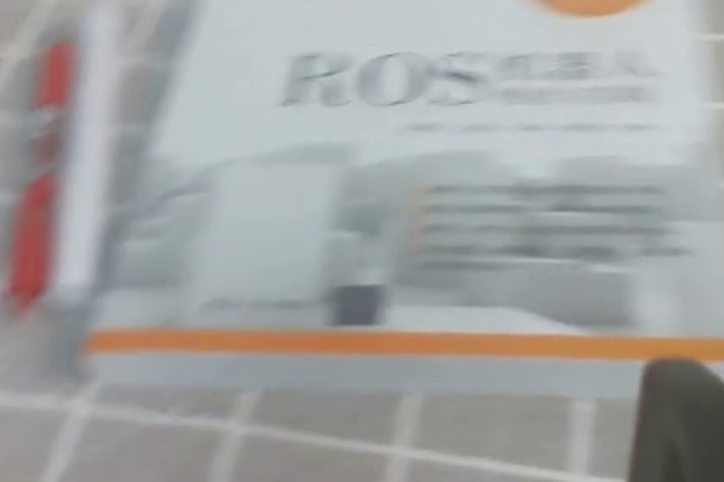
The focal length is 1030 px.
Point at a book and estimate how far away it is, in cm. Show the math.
Pixel: (428, 172)
Opposite edges: (149, 137), (714, 125)
Apparent span = √((714 - 149)² + (137 - 125)²) = 565 px
Real span ≈ 18.9 cm
Depth = focal length × real span / apparent span = 1030 × 18.9 / 565 = 34.5 cm
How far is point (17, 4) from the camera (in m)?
0.45
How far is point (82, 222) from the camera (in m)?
0.34
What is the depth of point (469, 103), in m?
0.35
